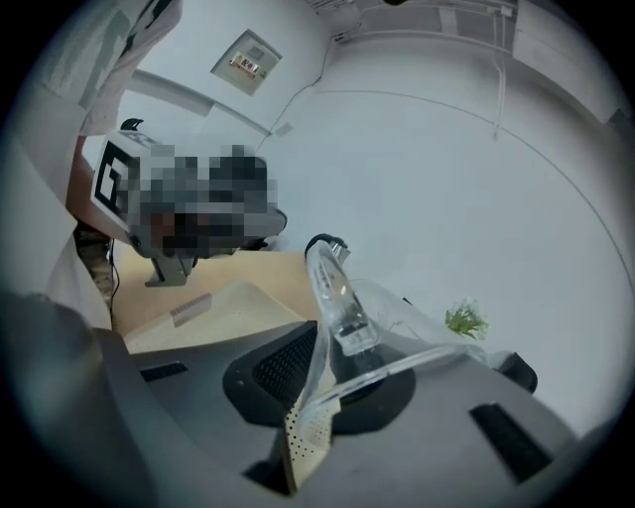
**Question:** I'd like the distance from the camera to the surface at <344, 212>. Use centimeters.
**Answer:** 91.0

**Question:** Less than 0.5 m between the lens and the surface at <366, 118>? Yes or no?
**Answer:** No

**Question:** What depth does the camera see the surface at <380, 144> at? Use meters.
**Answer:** 0.789

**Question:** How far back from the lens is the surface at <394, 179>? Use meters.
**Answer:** 0.744

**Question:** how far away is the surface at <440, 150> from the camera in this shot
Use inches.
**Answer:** 23.4

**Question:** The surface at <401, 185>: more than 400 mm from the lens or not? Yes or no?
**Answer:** Yes

